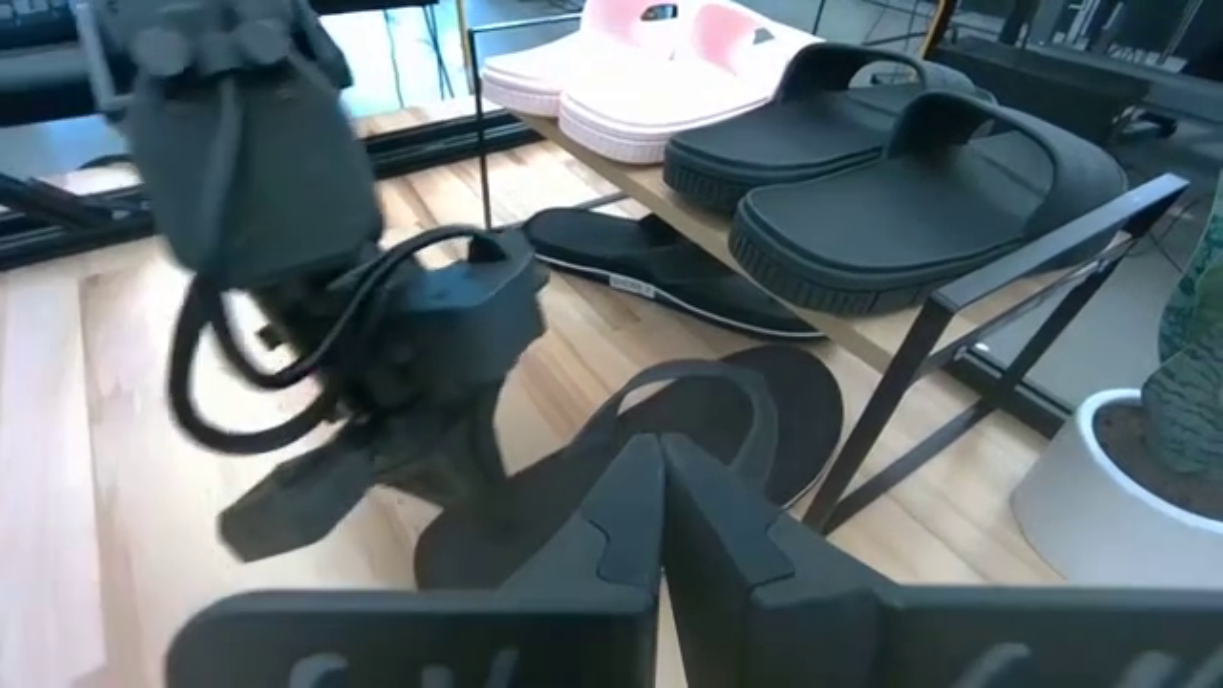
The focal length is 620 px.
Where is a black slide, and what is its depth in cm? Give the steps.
Position in the image: (851, 239)
Edge pixels: (761, 282), (1053, 128)
Apparent size = sqrt((1053 - 761)^2 + (282 - 128)^2) = 330 px
Real size: about 14.8 cm
Depth = focal length * real size / apparent size = 620 * 14.8 / 330 = 27.8 cm
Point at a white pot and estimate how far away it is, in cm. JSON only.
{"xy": [1105, 532], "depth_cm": 31.2}
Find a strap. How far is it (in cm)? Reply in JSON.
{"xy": [757, 450], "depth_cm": 37.1}
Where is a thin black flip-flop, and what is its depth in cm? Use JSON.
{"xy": [490, 532], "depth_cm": 31.9}
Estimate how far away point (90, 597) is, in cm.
31.3
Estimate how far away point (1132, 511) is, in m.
0.298
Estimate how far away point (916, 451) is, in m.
0.401
